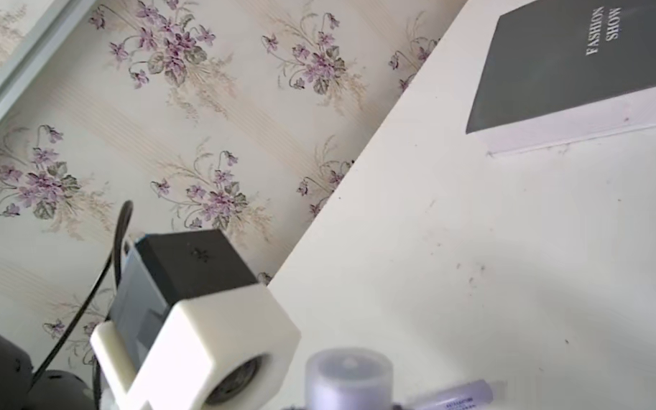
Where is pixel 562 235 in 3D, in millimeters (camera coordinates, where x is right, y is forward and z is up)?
(195, 399, -22)

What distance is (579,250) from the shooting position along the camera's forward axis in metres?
0.382

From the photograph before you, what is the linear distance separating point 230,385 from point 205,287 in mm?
24

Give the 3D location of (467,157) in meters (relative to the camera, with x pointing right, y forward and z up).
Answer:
(0.155, 0.528, 0.050)

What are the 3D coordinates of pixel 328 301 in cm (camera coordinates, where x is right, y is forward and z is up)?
(0.2, 57.7, -10.3)

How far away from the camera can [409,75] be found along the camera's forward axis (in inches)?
29.75

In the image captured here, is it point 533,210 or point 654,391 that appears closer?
point 654,391

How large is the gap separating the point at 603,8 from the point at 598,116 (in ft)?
0.364

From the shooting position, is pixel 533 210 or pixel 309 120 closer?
pixel 533 210

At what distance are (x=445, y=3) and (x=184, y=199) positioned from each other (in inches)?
19.28

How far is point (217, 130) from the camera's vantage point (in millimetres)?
662

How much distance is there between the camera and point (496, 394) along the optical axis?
0.375 m

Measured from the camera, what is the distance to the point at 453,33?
0.683 metres

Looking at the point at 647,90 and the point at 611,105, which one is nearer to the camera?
the point at 647,90

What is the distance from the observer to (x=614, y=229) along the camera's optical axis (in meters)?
0.370

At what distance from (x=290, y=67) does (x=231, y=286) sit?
1.904ft

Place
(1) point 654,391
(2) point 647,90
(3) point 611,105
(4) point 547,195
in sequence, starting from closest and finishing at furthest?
1. (1) point 654,391
2. (2) point 647,90
3. (3) point 611,105
4. (4) point 547,195

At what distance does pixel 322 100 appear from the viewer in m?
0.710

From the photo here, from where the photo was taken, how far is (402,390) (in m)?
0.439

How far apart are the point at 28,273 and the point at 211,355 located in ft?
2.011

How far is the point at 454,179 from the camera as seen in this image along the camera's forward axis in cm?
52.7

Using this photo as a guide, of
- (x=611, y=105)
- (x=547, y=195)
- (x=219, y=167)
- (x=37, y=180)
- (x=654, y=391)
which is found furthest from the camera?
(x=219, y=167)

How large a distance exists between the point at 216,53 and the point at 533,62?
39.4cm
